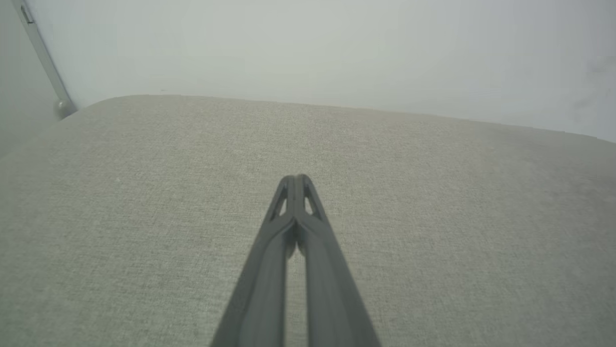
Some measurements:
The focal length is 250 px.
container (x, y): Not in view
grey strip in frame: Yes
